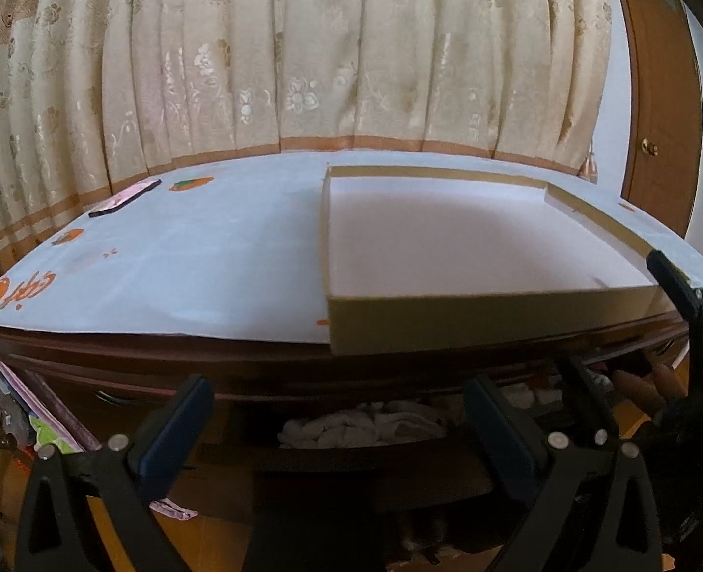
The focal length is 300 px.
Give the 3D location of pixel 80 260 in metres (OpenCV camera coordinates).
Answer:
(-0.277, -0.028, 0.213)

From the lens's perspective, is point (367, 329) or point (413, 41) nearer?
point (367, 329)

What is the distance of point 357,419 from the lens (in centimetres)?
20.4

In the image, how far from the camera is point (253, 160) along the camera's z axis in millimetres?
554

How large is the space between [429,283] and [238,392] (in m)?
0.131

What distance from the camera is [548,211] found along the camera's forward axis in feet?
1.030

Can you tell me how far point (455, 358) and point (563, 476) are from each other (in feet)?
0.290

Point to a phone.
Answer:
(125,197)

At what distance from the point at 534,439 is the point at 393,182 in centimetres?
30.9

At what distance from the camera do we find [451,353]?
0.133 metres

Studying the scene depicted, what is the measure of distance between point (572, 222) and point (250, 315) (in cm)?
36.2

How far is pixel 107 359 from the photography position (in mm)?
129

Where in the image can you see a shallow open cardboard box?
[484, 319]

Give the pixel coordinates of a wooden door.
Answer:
(660, 118)

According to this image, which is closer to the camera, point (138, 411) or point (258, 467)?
point (258, 467)

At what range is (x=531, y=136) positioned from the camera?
0.597 meters

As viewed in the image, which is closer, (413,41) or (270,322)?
(270,322)

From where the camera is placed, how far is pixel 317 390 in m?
0.157

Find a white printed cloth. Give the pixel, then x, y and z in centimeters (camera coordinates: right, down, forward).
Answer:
(174, 260), at (-13.4, -2.0, 20.0)

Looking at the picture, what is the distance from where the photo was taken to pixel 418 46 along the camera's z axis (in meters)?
0.485

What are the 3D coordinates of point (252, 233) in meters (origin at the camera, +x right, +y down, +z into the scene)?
(-0.081, -0.043, 0.236)
